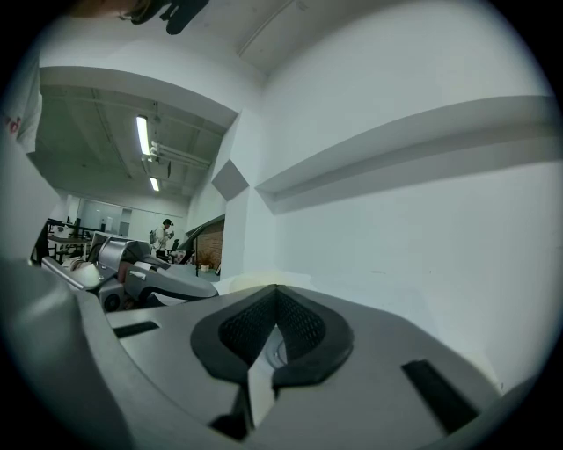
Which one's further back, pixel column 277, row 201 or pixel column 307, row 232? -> My answer is pixel column 277, row 201.
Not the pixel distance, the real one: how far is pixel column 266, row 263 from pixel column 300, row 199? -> Roughly 0.428 m.
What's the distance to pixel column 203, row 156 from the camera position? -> It's about 2.841 m away.
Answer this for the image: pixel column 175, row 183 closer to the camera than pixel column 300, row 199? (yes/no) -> no
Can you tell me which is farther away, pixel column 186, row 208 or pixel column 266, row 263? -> Pixel column 186, row 208, it's more distant.
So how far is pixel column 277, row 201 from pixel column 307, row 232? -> My estimate is 0.323 m.
